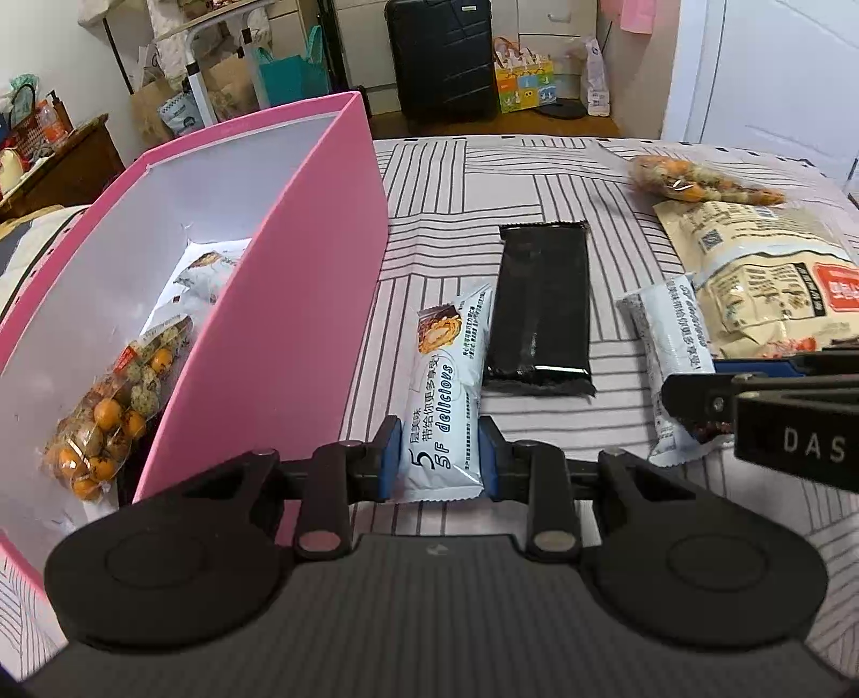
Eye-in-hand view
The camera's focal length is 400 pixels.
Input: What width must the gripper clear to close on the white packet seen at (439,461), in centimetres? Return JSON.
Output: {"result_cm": 2.8}
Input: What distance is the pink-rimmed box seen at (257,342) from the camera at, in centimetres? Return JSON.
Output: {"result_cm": 12.3}
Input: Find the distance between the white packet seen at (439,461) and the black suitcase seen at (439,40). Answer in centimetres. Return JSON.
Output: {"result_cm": 142.4}
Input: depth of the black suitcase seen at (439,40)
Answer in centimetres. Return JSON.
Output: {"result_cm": 111.1}
